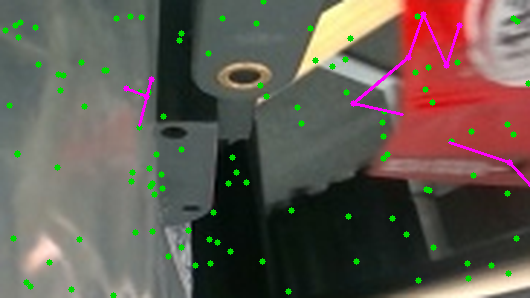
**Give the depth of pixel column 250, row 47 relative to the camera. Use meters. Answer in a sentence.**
The distance from the camera to pixel column 250, row 47 is 0.07 metres.

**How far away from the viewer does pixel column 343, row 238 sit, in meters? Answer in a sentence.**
In this image, the depth of pixel column 343, row 238 is roughly 2.48 metres.

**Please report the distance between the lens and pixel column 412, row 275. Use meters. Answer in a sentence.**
From the lens, pixel column 412, row 275 is about 1.35 metres away.

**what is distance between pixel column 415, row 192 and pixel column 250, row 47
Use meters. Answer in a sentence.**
distance from pixel column 415, row 192 to pixel column 250, row 47 is roughly 2.15 metres

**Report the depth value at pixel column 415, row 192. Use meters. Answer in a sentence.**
The photo places pixel column 415, row 192 at a depth of 2.16 metres.

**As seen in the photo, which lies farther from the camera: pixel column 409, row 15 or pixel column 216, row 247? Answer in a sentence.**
Comparing how far pixel column 409, row 15 and pixel column 216, row 247 are from the camera, the farther is pixel column 216, row 247.

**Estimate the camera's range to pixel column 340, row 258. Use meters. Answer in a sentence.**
The camera sees pixel column 340, row 258 at a depth of 2.47 metres.

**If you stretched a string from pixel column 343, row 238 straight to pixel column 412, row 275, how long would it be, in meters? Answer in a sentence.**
As the crow flies, pixel column 343, row 238 to pixel column 412, row 275 is 1.14 metres.

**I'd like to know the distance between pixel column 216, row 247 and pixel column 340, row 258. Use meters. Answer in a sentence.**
The actual distance between pixel column 216, row 247 and pixel column 340, row 258 is close to 1.00 metres.

